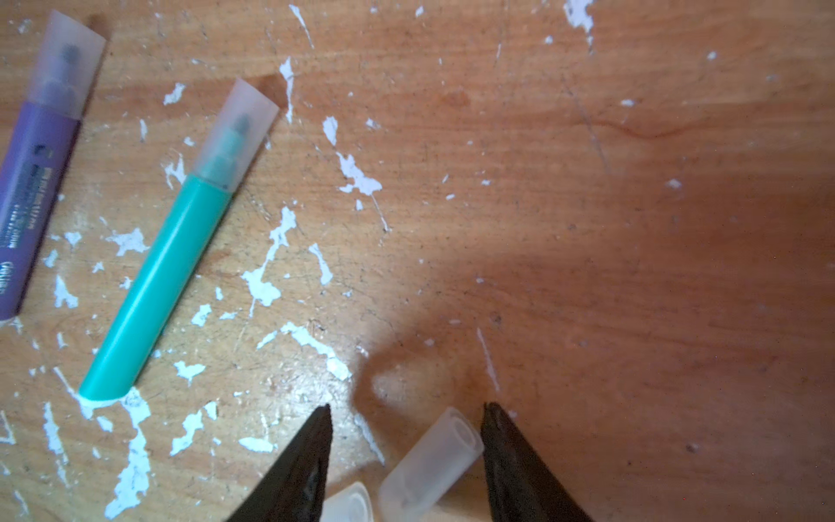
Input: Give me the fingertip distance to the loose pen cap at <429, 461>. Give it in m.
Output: Something like 0.019 meters.
